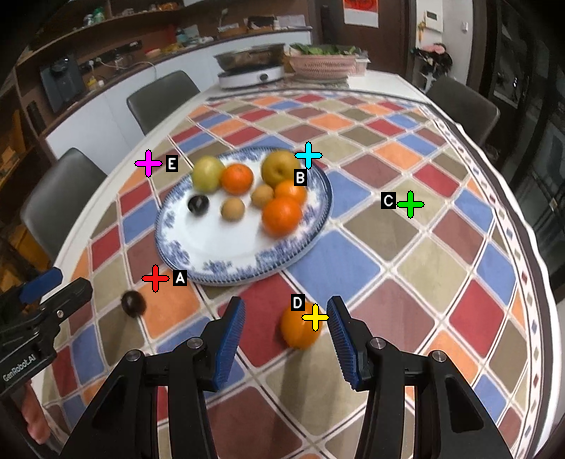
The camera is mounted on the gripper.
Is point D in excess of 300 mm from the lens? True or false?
False

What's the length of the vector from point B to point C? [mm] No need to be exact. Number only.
165

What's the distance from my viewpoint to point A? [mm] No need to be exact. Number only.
211

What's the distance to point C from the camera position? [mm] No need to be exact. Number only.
235

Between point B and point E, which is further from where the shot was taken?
point E

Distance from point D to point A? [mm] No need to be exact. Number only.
180

